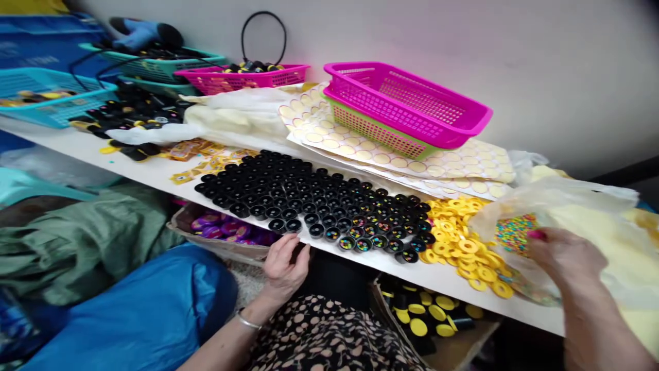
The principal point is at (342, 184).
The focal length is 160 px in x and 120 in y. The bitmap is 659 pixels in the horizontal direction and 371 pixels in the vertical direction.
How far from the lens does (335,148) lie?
391mm

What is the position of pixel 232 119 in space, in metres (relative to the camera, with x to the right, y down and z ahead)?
(-0.300, -0.236, 0.449)

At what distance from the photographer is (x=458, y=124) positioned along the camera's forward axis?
0.445 meters

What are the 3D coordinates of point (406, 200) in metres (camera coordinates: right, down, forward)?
(0.157, 0.054, 0.395)

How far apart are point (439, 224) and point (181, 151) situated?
2.279 feet

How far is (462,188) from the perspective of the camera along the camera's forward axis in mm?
393

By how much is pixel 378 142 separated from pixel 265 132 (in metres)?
0.308

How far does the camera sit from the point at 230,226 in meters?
0.478

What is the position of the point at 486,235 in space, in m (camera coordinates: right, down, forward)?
(0.291, 0.139, 0.329)

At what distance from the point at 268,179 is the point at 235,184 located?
7.0 cm

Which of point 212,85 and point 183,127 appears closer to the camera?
point 183,127

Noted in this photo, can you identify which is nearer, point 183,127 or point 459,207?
point 459,207

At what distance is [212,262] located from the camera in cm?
55.2

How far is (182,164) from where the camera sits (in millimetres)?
439

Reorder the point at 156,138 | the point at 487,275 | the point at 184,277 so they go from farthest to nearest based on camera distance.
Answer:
the point at 184,277 > the point at 156,138 > the point at 487,275

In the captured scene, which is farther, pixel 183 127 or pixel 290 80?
pixel 290 80

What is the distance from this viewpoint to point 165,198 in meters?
0.624

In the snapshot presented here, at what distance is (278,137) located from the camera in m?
0.447

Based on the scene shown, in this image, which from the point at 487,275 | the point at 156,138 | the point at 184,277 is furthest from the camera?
the point at 184,277

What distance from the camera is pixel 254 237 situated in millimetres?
466

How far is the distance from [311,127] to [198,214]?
0.491 metres

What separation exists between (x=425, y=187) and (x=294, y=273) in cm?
35.8

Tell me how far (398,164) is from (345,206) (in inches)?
7.33
